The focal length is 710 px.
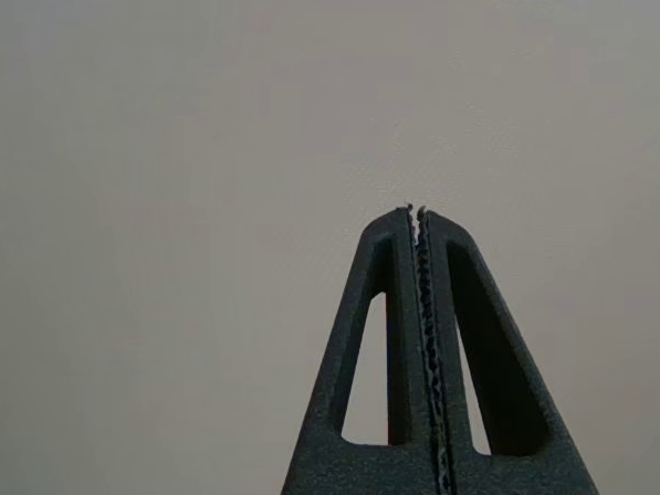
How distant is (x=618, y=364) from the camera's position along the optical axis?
540mm

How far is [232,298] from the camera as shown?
1.676 ft

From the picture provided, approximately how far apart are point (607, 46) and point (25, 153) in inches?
14.15

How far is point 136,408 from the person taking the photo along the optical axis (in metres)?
0.572

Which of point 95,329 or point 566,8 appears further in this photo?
point 95,329

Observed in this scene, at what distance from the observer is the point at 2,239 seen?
492mm

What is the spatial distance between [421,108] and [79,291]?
0.273m

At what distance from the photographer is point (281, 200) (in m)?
0.468

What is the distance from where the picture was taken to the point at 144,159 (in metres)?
0.455

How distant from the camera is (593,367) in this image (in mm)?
541

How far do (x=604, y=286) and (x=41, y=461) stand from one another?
1.567 ft

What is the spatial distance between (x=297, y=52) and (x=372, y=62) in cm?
4.3

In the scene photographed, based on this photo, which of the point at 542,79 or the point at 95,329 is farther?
the point at 95,329

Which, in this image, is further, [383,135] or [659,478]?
[659,478]

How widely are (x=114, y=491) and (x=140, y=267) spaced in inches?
9.45

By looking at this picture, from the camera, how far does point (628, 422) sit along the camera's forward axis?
0.573m

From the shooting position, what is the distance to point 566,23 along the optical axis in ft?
1.325

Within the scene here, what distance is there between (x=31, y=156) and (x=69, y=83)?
5.9 cm

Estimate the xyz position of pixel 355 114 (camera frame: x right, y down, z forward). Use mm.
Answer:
(15, -81, 436)

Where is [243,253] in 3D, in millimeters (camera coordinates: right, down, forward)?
(-59, 4, 491)

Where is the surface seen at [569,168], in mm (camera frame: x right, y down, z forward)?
(152, -50, 451)
